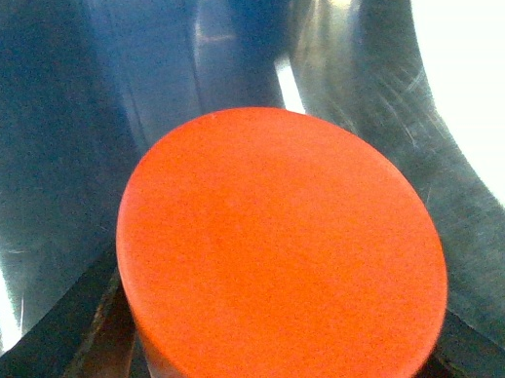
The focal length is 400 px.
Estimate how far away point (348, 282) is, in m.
0.06
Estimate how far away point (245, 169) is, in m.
0.06
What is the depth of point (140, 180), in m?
0.07
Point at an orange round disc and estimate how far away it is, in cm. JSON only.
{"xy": [281, 251], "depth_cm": 5.8}
